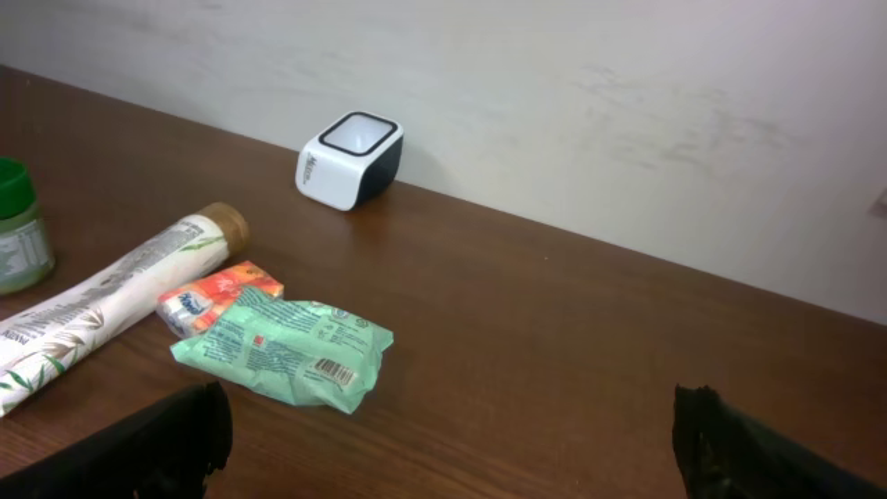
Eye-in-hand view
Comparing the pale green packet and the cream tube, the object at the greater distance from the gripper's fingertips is the cream tube.
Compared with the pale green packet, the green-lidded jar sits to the left in the photo.
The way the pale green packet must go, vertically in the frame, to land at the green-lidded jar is up.
